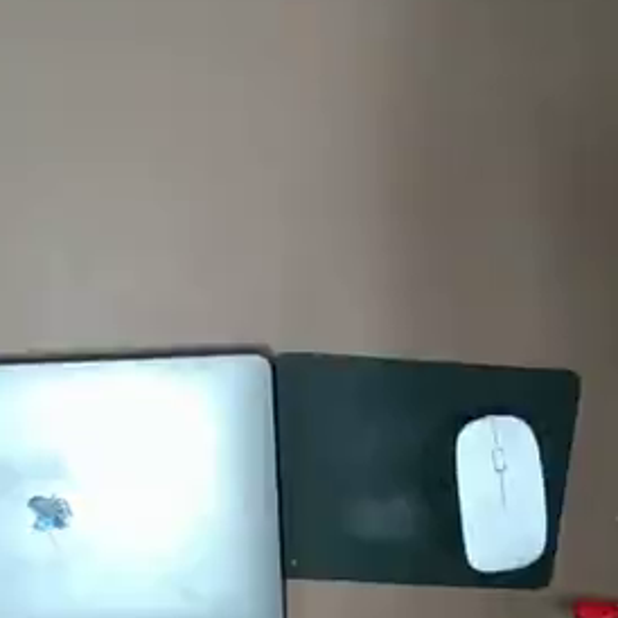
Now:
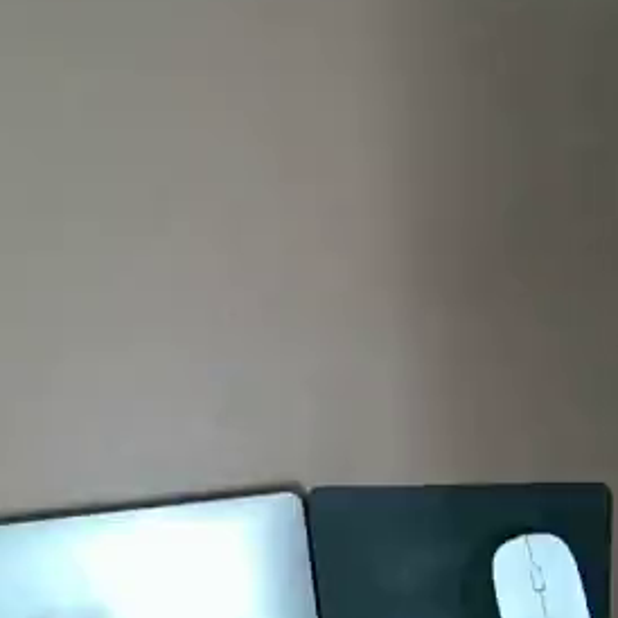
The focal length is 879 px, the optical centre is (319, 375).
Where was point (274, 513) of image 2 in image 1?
[241, 377]
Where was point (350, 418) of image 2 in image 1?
[327, 284]
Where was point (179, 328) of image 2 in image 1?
[155, 175]
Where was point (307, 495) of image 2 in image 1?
[275, 358]
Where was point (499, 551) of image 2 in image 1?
[464, 430]
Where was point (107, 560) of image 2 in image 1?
[66, 411]
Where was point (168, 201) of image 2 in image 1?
[151, 36]
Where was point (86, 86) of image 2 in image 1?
out of view
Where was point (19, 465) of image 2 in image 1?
out of view
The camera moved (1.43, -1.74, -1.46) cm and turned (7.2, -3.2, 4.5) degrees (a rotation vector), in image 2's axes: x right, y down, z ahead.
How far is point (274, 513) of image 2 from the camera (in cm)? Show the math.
Same point in image 1: (241, 377)
Lens distortion: small
With the camera's turn undone = (241, 377) rotated by (-7.2, 3.2, -4.5) degrees = (295, 492)
Shift in x = 295 - 274 = 21 px
Pixels from centre = 295 - 319 = -24 px
Depth = (focal length * move right - pixels from centre * move ahead) / shift = (879 * 1.43 - (-24) * (-1.46)) / 21 = (1256.97 - 35.04) / 21 = 1221.93 / 21 = 58.2 cm
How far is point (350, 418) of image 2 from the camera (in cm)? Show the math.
Same point in image 1: (327, 284)
Lens distortion: small
With the camera's turn undone = (327, 284) rotated by (-7.2, 3.2, -4.5) degrees = (373, 392)
Shift in y = 392 - 418 = -26 px
Pixels from centre = 392 - 375 = 17 px
Depth = (focal length * move down - pixels from centre * move ahead) / shift = (879 * (-1.74) - 17 * (-1.46)) / (-26) = (-1529.46 - (-24.82)) / (-26) = -1504.64 / (-26) = 57.9 cm
